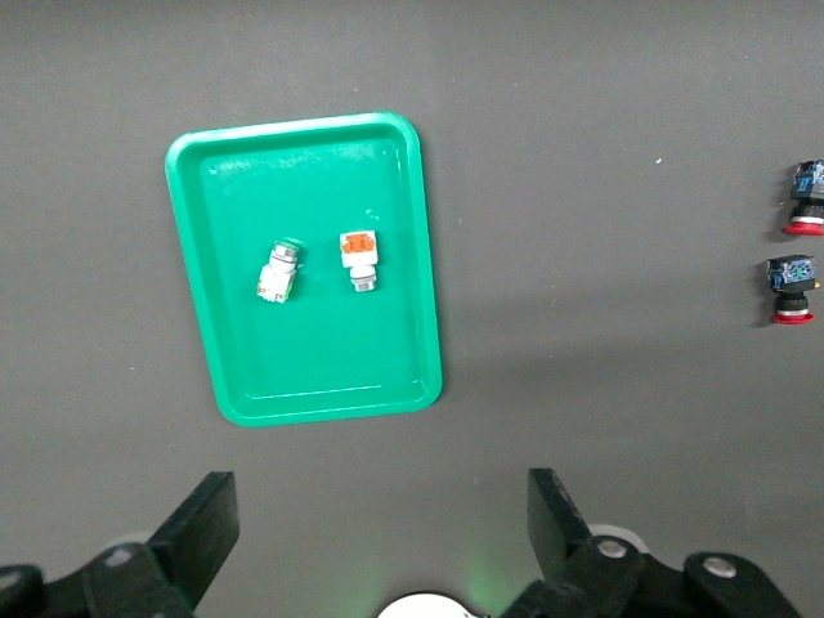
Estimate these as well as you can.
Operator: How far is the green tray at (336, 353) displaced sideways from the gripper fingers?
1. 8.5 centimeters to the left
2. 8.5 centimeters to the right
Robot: 1.
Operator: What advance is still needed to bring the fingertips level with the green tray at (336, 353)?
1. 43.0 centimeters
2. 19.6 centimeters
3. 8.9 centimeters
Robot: 1.
